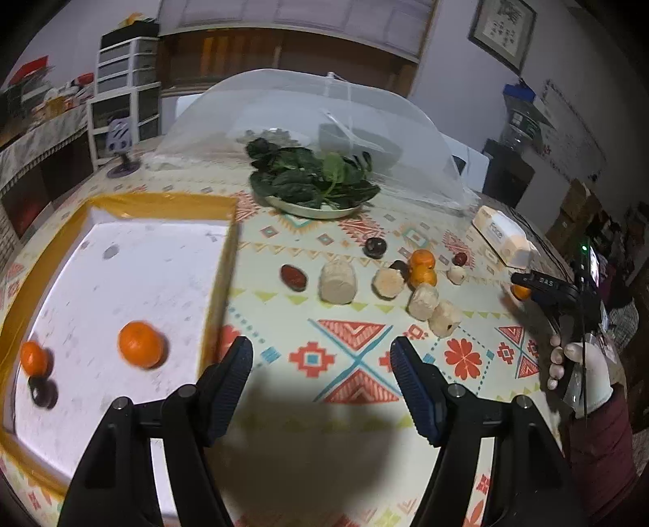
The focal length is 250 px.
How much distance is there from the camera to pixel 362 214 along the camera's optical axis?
0.377 m

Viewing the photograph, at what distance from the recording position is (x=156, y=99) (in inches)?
36.36

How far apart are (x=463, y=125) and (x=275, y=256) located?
162.7 centimetres

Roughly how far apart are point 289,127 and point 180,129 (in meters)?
0.238

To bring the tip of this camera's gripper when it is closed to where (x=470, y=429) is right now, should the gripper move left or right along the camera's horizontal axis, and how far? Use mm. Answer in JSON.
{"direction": "right", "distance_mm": 41}

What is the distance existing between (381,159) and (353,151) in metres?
0.065

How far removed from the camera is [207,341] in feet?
0.484

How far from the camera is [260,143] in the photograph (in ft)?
1.067

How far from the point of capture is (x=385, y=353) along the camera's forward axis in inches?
8.37

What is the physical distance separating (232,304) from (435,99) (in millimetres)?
1569

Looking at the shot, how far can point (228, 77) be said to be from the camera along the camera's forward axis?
1.055 metres

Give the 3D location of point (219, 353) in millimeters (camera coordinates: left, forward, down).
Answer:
(81, 179, 62)

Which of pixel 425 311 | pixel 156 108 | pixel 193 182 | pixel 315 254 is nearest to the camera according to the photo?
pixel 425 311

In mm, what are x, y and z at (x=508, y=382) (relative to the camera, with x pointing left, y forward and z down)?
(-214, 209, 124)

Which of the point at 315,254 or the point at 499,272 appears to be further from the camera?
the point at 499,272

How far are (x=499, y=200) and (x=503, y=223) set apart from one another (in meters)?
1.264

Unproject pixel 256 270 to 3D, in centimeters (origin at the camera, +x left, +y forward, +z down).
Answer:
(6.7, 24.9, -0.4)

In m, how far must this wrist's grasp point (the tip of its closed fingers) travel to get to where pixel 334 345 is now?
0.083

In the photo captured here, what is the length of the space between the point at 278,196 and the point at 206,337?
0.227m

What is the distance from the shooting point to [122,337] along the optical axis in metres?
0.130

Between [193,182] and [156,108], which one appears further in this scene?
[156,108]

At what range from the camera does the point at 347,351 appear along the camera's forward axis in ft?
0.680

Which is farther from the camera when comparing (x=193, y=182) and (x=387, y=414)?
(x=193, y=182)

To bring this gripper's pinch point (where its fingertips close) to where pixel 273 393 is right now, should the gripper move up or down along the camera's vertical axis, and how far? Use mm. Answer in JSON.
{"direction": "down", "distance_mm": 53}

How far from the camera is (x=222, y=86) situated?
36.3 cm

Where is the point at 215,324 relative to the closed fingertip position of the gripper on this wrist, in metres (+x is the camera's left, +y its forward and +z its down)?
(0.080, 0.041, 0.002)

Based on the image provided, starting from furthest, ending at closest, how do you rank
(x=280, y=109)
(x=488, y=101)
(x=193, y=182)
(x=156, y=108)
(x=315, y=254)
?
(x=488, y=101) > (x=156, y=108) > (x=280, y=109) > (x=193, y=182) > (x=315, y=254)
